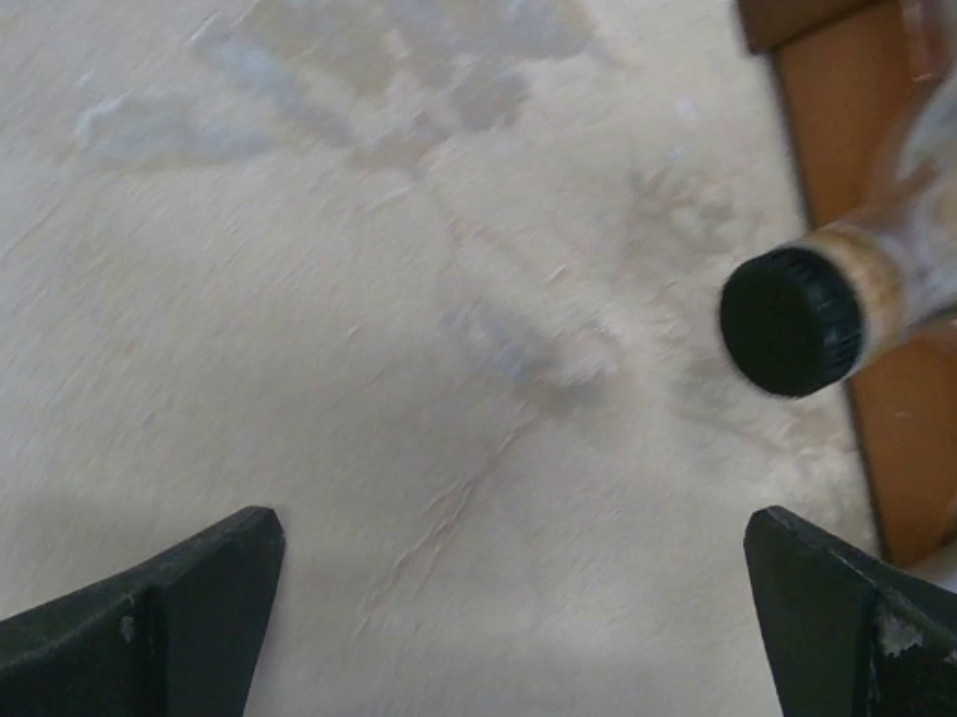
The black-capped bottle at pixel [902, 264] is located 4in from the end effector's fingertips.
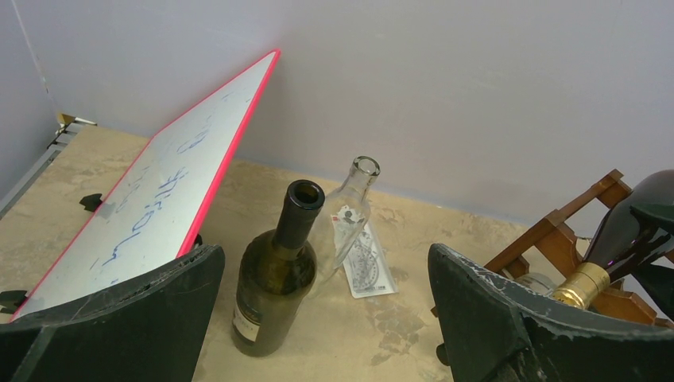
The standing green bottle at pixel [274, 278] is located 7in from the end effector's fingertips.
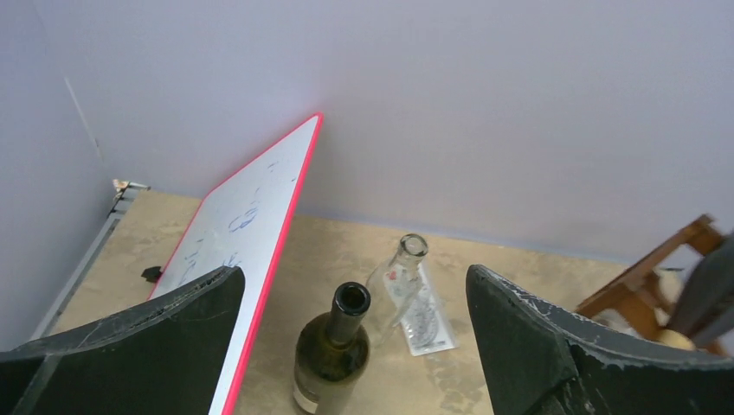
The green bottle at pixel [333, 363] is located 9in from the end effector's fingertips.
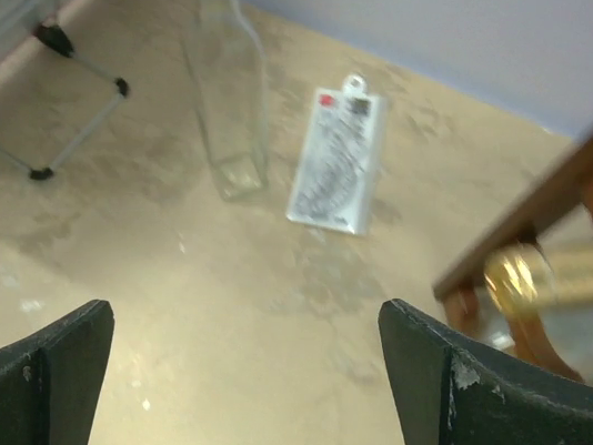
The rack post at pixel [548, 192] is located 9in from the end effector's fingertips.
